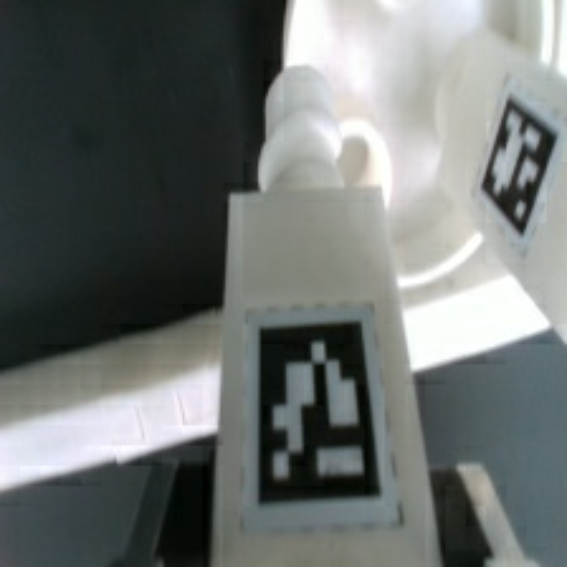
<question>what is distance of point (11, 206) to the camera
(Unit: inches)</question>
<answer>7.5</answer>
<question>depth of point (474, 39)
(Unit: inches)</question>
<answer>6.0</answer>
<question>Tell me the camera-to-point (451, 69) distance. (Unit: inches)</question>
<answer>6.6</answer>
